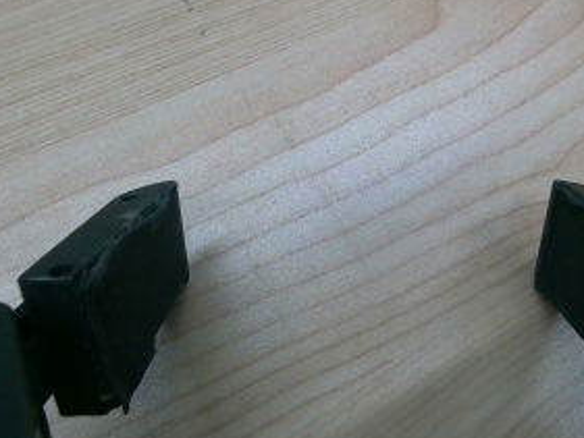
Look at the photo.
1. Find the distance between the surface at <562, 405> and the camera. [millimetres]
Its depth is about 85 mm.
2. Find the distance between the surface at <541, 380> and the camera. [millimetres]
Its depth is about 88 mm.
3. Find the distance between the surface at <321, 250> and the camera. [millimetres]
Its depth is about 103 mm.
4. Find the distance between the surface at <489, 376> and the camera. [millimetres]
Its depth is about 89 mm.
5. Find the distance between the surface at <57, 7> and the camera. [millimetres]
Its depth is about 141 mm.
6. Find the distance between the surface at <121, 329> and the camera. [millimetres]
Its depth is about 68 mm.
